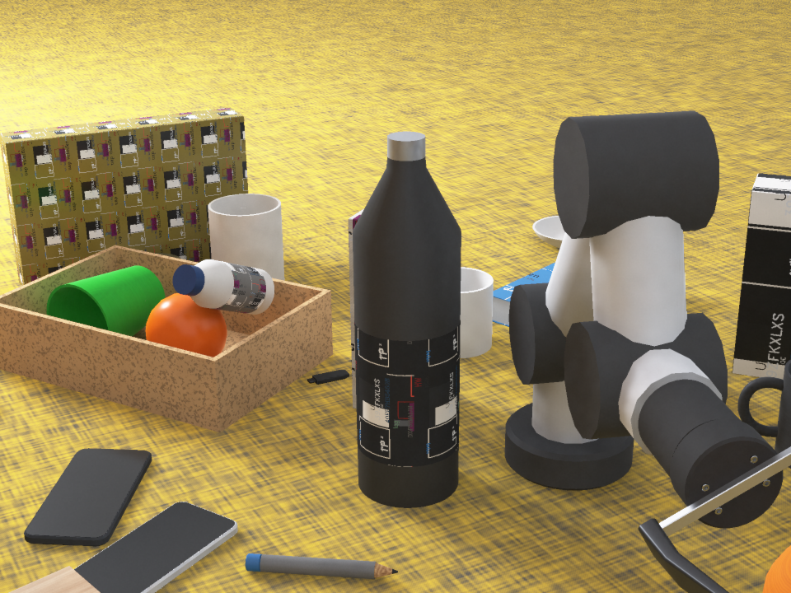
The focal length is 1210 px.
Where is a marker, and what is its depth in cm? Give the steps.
Position in the image: (316, 566)
Opposite edges: (245, 562), (397, 571)
Size in pixels = √((397 - 245)² + (571 - 562)²) = 152 px
Real size ≈ 11.8 cm
Distance = focal length · real size / size in pixels = 1210 · 11.8 / 152 = 93.9 cm
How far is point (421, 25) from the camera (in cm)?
323.4
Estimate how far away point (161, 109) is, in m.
2.376
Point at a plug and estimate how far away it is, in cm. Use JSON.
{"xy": [329, 376], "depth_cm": 124.7}
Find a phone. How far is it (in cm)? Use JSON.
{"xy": [89, 497], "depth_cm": 102.8}
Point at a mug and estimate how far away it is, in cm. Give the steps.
Position in the image: (248, 232)
Opposite edges: (210, 239), (281, 236)
Size in pixels = √((281 - 210)² + (239 - 236)²) = 71 px
Real size ≈ 8.5 cm
Distance = focal length · real size / size in pixels = 1210 · 8.5 / 71 = 144.9 cm
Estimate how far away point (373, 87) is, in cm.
253.8
